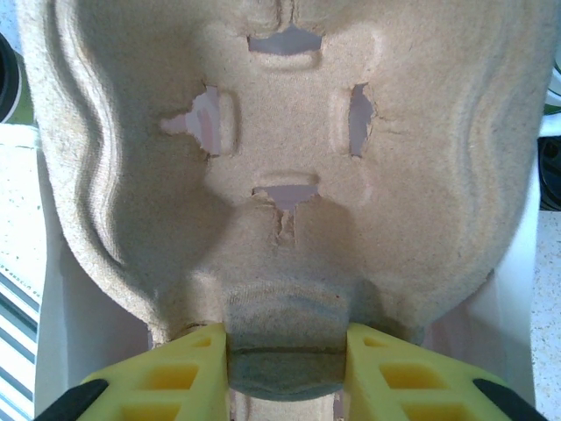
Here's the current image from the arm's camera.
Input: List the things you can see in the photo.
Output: A brown molded pulp carrier, two yellow gripper fingers, a white bin or box, a speckled surface, and parts of dark round objects at the edges.
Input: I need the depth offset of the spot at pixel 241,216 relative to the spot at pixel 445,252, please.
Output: Around 2.6 cm
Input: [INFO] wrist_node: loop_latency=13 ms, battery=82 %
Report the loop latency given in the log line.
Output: 13 ms
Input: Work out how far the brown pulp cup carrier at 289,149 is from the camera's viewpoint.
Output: Around 11.4 cm
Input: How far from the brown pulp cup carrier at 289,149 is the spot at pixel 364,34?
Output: Around 4.0 cm
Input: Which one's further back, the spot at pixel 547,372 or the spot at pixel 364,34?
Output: The spot at pixel 547,372
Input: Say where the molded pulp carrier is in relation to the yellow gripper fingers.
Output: One edge of the pulp carrier is between the yellow gripper fingers.
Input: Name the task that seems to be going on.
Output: Gripping and moving a pulp cup carrier
